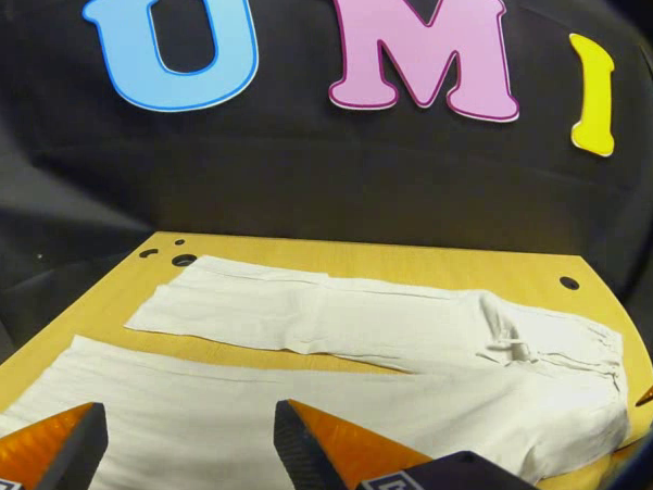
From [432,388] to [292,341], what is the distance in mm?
218

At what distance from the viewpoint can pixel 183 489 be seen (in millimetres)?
242

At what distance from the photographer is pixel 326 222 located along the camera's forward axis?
71.9 cm

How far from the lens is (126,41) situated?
0.45 meters

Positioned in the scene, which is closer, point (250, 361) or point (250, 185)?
point (250, 361)

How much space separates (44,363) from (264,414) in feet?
1.14

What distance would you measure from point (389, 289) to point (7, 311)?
956mm

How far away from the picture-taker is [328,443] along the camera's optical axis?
0.12m

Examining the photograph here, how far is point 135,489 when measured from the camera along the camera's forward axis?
0.23 m

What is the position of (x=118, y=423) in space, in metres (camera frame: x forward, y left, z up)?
(0.300, 0.218, -0.242)

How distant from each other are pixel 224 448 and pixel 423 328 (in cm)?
36.3

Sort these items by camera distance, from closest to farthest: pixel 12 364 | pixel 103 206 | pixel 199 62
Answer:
pixel 12 364
pixel 199 62
pixel 103 206

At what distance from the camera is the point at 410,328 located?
539 millimetres

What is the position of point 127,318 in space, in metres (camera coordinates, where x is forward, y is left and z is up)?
(0.491, 0.320, -0.143)

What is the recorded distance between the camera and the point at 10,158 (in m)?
0.54

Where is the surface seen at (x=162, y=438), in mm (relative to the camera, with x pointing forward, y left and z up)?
(296, 157, -245)

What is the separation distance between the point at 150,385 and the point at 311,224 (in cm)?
47.5

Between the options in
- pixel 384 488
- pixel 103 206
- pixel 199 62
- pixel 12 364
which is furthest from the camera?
pixel 103 206

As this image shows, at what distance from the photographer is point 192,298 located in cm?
56.4

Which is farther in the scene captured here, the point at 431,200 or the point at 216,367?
the point at 431,200

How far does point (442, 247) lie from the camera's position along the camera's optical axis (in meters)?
0.74

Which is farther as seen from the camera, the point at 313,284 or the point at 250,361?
the point at 313,284

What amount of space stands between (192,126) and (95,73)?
0.24m
